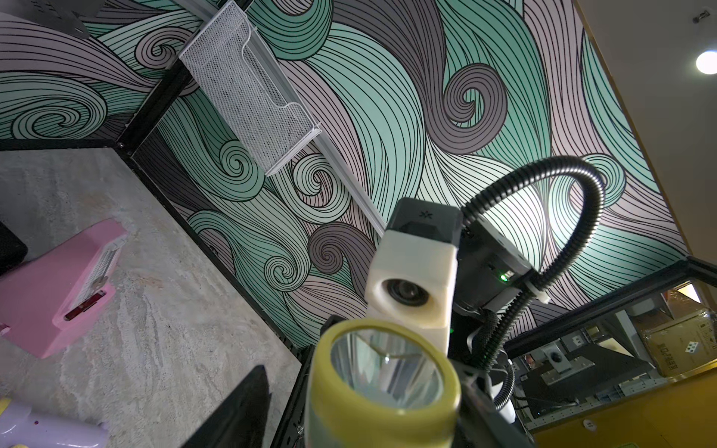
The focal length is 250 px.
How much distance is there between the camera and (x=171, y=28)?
50.4 cm

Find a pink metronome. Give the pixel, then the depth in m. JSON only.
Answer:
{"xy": [58, 278], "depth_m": 0.306}

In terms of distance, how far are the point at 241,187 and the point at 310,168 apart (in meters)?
0.20

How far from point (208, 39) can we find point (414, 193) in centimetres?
52.4

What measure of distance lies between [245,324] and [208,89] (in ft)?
1.68

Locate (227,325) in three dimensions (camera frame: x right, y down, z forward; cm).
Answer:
(-30.1, 21.6, 60.0)

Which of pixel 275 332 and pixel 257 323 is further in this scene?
pixel 275 332

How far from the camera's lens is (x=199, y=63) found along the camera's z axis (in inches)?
19.67

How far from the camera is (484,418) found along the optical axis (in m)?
0.06

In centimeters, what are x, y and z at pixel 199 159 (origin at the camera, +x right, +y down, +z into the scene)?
(-40.7, -17.0, 66.1)

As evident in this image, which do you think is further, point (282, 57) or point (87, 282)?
point (282, 57)

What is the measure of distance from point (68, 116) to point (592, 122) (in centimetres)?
107.3

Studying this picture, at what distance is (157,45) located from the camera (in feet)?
1.69

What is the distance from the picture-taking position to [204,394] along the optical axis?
0.48m

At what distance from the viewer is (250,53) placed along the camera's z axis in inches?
19.87

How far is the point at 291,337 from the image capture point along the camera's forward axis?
0.81 m

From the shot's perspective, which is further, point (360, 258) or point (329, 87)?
point (360, 258)

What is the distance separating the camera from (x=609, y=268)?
60.3cm
